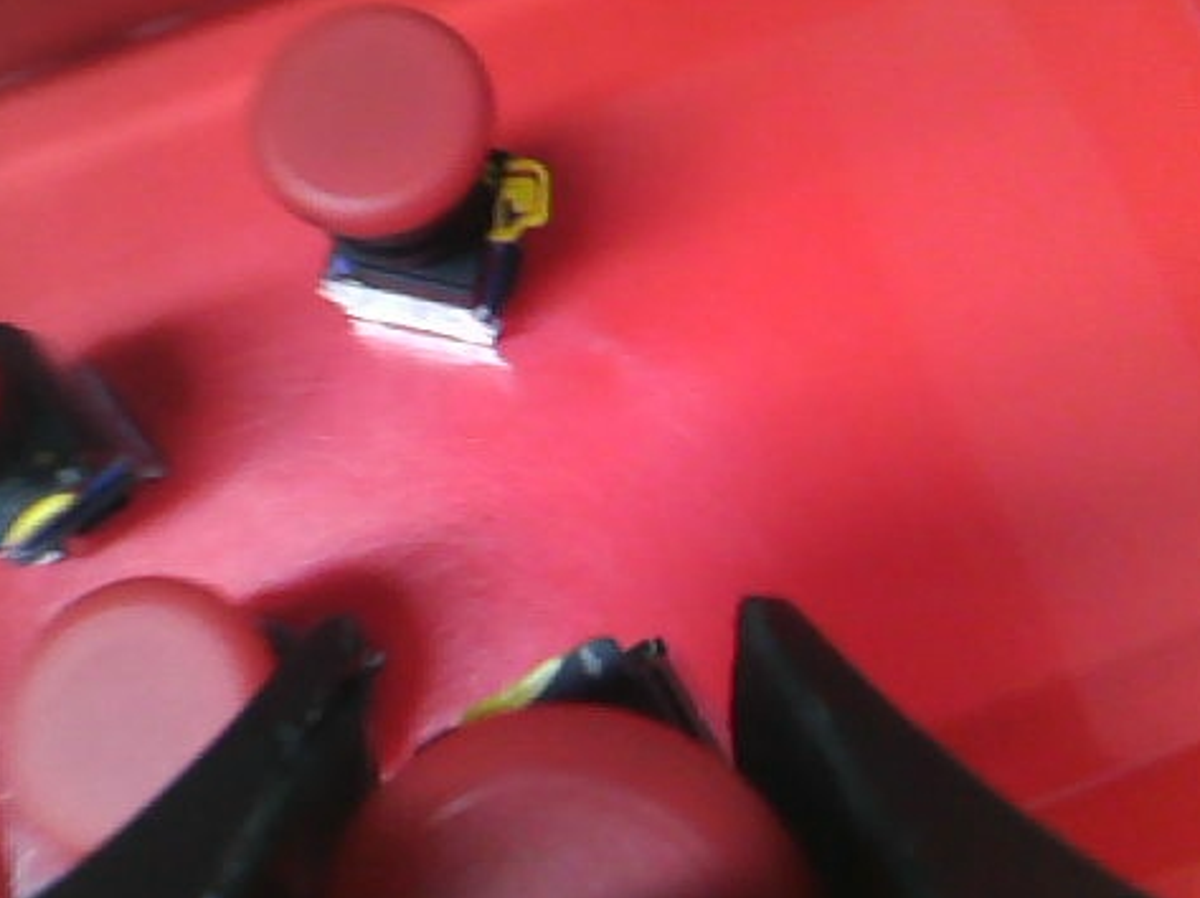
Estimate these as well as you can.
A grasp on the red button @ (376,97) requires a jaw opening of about thirty-six millimetres.
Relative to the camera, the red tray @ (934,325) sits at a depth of two hundred forty-nine millimetres.
